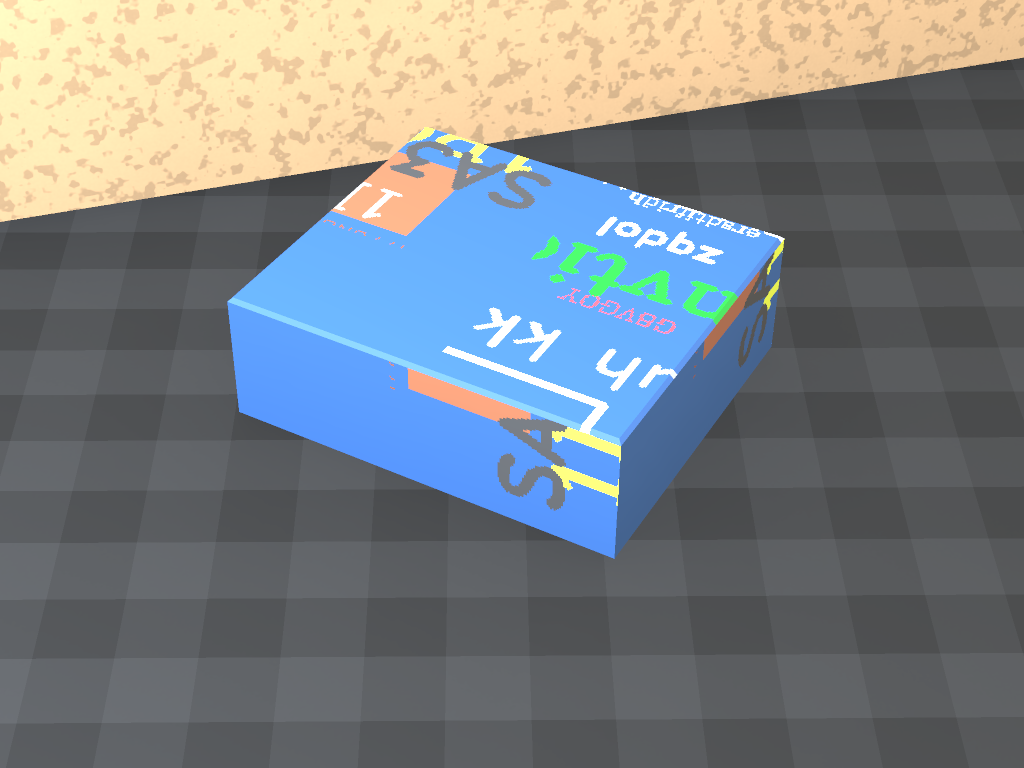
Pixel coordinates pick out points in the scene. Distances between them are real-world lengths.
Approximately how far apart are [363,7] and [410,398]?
11.1 cm

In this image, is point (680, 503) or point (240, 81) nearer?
point (680, 503)

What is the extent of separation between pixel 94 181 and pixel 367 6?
72mm

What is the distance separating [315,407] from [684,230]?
0.081 meters

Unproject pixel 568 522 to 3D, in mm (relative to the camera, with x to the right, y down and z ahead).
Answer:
(10, 25, 345)

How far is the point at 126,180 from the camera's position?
1.397ft

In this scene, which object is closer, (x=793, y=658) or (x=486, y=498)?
(x=793, y=658)

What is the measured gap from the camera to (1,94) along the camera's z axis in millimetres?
404

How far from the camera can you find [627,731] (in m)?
0.315

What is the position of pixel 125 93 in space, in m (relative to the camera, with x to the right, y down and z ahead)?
(-0.084, -0.063, 0.413)

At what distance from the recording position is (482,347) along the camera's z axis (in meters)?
0.347

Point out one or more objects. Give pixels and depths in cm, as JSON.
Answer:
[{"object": "box", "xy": [509, 334], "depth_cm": 35.0}]

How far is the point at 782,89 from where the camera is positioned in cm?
46.6

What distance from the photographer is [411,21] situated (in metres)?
0.423

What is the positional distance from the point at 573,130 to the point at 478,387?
137 mm

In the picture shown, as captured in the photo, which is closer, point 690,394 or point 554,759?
point 554,759

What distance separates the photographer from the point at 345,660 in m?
0.326

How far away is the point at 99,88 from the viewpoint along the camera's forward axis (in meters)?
0.410
